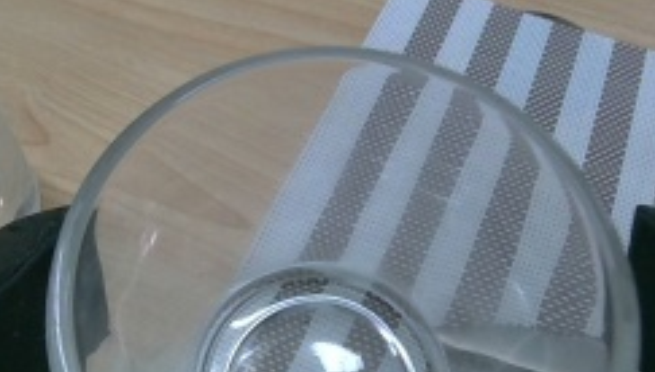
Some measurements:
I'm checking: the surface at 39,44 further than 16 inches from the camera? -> no
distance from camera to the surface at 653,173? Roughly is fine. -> 7 inches
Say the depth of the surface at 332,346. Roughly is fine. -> 6 inches
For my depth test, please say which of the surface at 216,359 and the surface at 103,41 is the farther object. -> the surface at 103,41
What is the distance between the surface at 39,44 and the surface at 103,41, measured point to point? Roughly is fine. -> 1 inch
